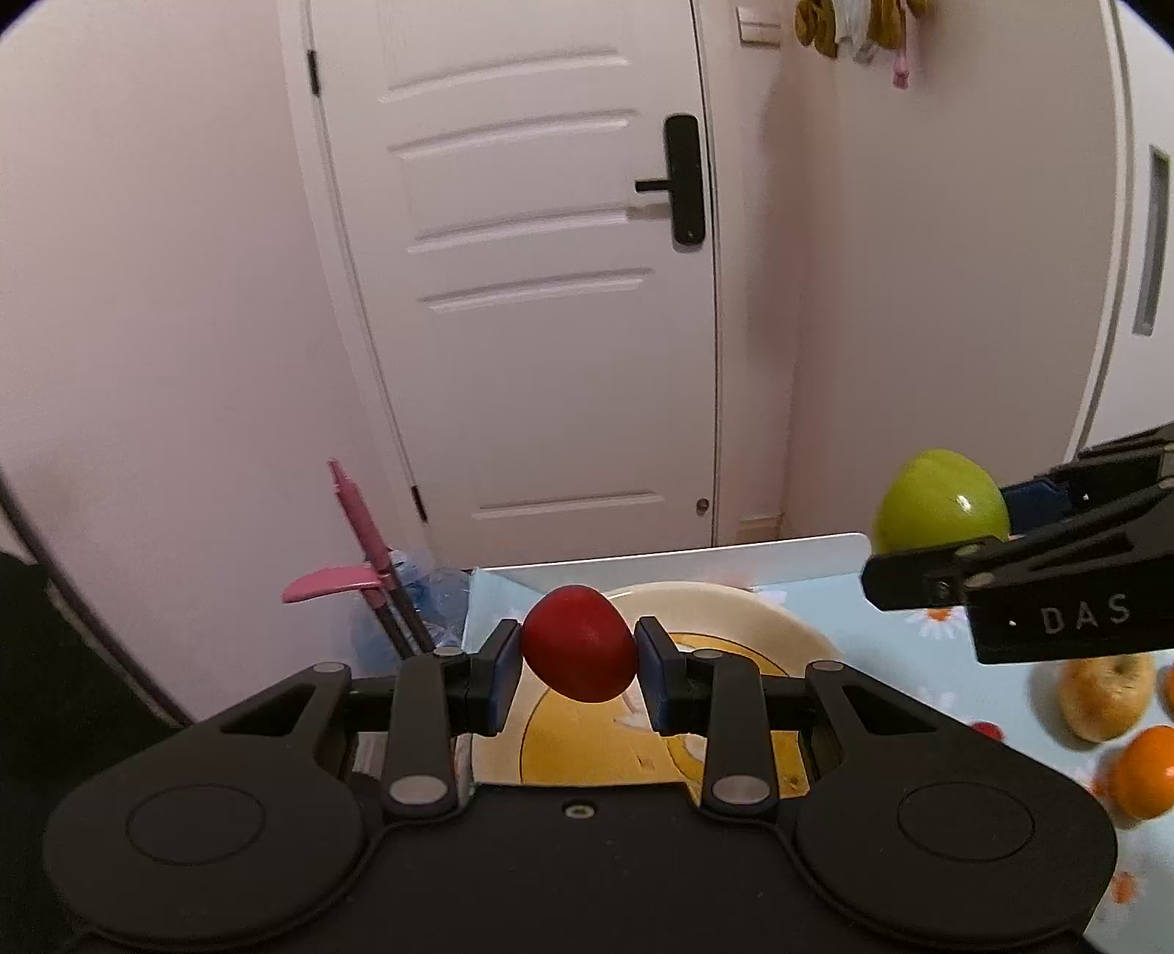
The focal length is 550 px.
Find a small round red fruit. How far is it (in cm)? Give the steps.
Pixel: (577, 641)
Endpoints: (537, 603), (623, 689)
Span in pixels = sqrt((623 - 537)^2 + (689 - 603)^2) = 122 px
Actual span ≈ 3.3 cm
Depth = focal length * actual span / span in pixels = 550 * 3.3 / 122 = 14.9 cm
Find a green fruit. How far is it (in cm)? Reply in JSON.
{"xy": [943, 498], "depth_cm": 14.1}
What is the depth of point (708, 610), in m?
0.319
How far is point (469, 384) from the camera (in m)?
1.191
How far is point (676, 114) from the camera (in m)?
0.844
